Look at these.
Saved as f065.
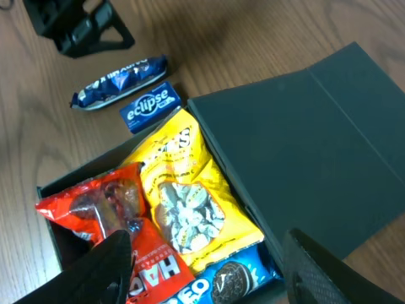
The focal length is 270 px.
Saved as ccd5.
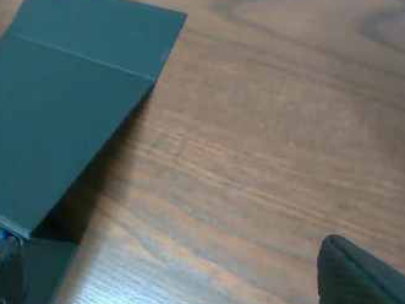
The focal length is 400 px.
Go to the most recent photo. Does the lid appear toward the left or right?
Left
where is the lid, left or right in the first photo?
Right
